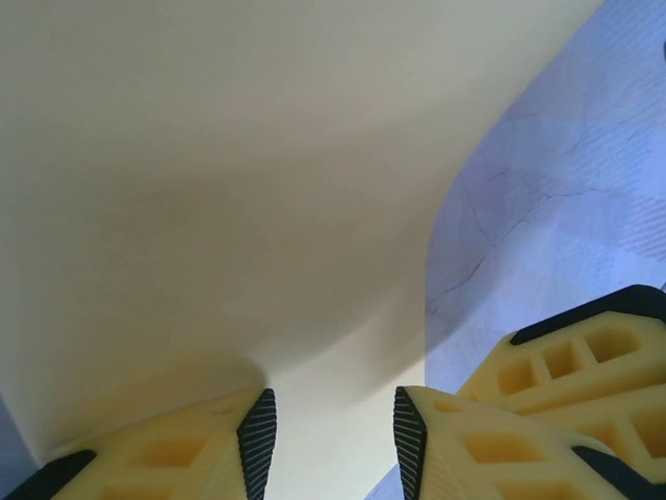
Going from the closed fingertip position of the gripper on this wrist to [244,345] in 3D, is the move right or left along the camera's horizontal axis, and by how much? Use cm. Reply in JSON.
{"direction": "left", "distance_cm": 1.8}

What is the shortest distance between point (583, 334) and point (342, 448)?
0.073 metres

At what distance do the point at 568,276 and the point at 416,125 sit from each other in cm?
16.7

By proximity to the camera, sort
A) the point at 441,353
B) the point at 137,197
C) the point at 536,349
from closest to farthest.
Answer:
the point at 137,197, the point at 536,349, the point at 441,353

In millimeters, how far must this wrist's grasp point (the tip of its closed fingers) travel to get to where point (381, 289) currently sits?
32

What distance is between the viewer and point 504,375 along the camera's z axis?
110 mm

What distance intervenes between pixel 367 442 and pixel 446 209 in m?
0.077

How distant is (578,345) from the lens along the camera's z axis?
10.1cm

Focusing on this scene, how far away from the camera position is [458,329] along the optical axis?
14.6 cm

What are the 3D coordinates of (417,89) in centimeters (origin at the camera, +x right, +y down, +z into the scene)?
(2.0, -3.6, 9.1)

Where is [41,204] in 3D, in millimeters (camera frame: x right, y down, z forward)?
(-37, -6, 52)

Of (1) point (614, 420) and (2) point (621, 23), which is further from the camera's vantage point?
(2) point (621, 23)

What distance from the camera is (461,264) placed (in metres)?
0.132

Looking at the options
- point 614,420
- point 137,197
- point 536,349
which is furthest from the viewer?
point 536,349

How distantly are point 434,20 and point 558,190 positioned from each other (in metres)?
0.109

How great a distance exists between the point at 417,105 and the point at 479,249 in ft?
0.204

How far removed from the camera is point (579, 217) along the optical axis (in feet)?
0.640

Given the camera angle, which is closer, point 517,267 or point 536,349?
point 536,349

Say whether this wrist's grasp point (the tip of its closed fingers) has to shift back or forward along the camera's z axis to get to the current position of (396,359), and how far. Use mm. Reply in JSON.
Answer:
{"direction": "forward", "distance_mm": 32}

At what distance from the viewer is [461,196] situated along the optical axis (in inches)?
4.66

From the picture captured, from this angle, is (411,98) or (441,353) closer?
(411,98)

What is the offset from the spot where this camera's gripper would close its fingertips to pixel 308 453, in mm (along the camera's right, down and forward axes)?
(-6, 19, 17)

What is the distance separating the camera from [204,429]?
0.069 metres

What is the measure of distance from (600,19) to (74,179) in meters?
0.171

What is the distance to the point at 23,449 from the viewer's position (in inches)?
2.38

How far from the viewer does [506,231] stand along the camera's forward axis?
14.6 centimetres

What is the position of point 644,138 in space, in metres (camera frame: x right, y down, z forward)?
(0.176, -0.063, 0.224)
